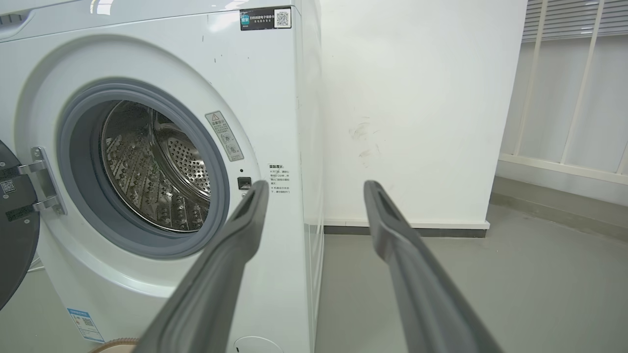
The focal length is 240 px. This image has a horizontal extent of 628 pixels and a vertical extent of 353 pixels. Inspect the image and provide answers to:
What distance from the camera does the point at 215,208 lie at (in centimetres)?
42.2

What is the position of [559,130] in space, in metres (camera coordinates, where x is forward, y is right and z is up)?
(1.180, 1.253, 0.220)

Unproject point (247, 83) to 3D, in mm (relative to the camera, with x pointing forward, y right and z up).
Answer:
(331, -90, 124)

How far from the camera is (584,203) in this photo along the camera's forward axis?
112.9cm

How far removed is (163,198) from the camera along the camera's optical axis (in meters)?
0.771

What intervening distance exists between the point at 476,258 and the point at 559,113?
2.992 ft

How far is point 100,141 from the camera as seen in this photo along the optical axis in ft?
1.653

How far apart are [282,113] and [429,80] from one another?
0.733m

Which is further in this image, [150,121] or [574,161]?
[574,161]

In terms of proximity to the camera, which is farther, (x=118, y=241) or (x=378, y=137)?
(x=378, y=137)

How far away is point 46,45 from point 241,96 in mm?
325

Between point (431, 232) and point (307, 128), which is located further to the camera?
point (431, 232)

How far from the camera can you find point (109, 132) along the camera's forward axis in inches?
20.97

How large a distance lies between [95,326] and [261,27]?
0.780 meters

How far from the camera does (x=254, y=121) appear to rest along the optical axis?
347mm

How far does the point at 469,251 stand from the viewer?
955 mm

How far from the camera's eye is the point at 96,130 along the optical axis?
1.565 feet

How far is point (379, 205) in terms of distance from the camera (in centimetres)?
9.7

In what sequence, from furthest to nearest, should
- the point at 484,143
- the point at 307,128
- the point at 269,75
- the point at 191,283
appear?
1. the point at 484,143
2. the point at 307,128
3. the point at 269,75
4. the point at 191,283

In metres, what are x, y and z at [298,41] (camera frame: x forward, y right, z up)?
(0.320, -0.019, 0.175)

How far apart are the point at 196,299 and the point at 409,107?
96.1 cm

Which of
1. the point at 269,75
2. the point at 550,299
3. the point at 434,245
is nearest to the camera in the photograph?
the point at 269,75

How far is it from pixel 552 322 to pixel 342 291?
0.595 metres
